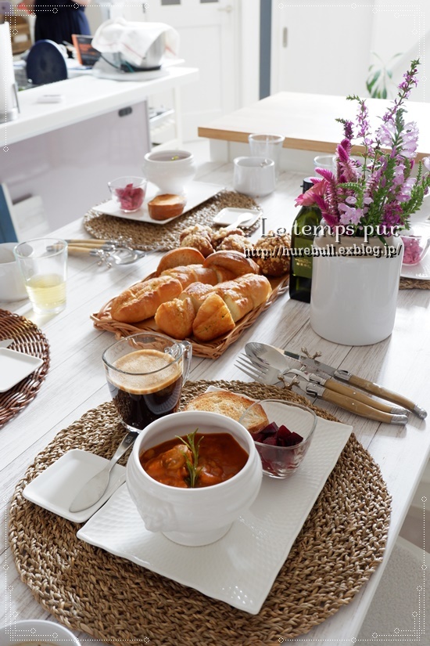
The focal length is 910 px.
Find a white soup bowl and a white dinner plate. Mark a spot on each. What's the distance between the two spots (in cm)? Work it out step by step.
White soup bowl: at (193, 503), depth ~ 84.3 cm
White dinner plate: at (241, 544), depth ~ 91.1 cm
Offset across the image ~ 7.2 cm
Depth offset = 91.1 - 84.3 = 6.8 cm
Total distance = sqrt(offset across the image**2 + depth offset**2) = sqrt(7.2**2 + 6.8**2) = 9.9 cm
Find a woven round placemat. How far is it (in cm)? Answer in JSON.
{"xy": [172, 604], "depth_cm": 87.3}
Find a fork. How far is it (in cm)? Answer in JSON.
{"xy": [322, 390], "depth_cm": 112.8}
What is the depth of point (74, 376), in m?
1.212
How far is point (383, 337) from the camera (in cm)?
126.4
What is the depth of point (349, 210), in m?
1.113
